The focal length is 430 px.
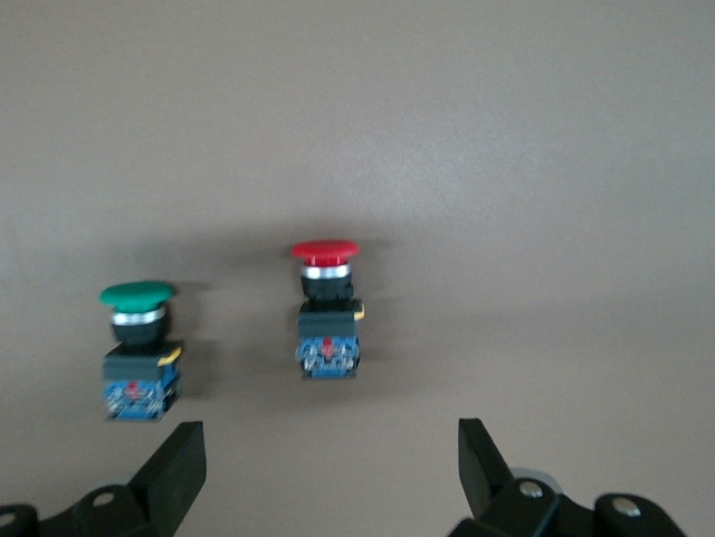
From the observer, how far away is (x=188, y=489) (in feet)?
0.44

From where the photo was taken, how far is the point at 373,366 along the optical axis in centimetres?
28.6

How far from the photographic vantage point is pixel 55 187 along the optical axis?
0.27 metres

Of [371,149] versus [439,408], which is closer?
[371,149]

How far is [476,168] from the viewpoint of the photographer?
0.27 m

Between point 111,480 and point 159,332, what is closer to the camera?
point 159,332

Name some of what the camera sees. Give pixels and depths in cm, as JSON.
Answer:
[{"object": "red button", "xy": [327, 318], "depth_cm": 25.6}, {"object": "green button", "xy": [140, 348], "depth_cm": 26.0}]

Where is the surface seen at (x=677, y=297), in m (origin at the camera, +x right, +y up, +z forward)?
(0.209, -0.018, 0.282)

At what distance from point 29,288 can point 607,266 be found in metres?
0.37

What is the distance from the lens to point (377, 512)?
0.30 meters

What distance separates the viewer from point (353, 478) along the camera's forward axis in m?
0.30

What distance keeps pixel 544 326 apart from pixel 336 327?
0.14 metres

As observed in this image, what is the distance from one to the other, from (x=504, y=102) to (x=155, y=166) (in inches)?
8.57

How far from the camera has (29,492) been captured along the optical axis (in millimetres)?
293

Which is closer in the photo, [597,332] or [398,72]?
[398,72]

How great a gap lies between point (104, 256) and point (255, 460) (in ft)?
0.55

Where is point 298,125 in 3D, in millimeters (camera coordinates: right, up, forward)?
(-37, 88, 263)

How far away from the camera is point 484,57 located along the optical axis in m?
0.26
